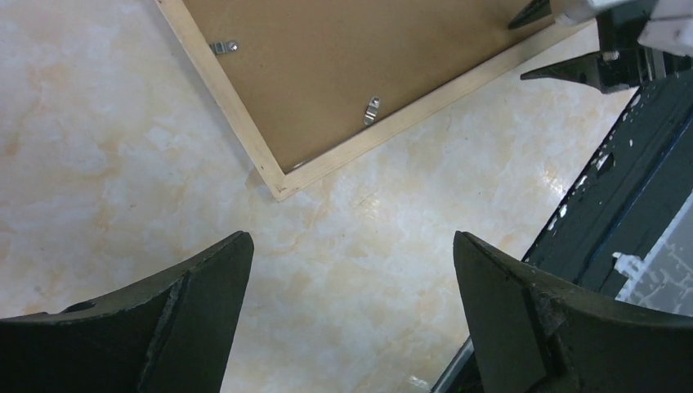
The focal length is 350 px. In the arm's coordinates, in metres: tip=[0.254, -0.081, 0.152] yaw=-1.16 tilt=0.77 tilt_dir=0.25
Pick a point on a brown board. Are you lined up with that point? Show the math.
Brown board: pixel (328, 53)
Where the gripper would land, going straight down: (325, 201)
Gap right in the image ≈ 0.001 m
Gap up in the image ≈ 0.112 m
Image right, in the arm's axes = (cos(yaw), sin(yaw)) = (cos(-1.16), sin(-1.16)) = (0.399, -0.917)
Image up, in the arm's axes = (-sin(yaw), cos(yaw)) = (0.917, 0.399)
Move = gap right × image right + gap up × image up = 0.001 × (0.399, -0.917) + 0.112 × (0.917, 0.399) = (0.103, 0.044) m
New position = tip + move = (0.254, -0.081) + (0.103, 0.044) = (0.357, -0.037) m
Distance to move = √(0.103² + 0.044²) = 0.112 m
Lined up (within 0.02 m)? 0.112 ≥ 0.02, so no
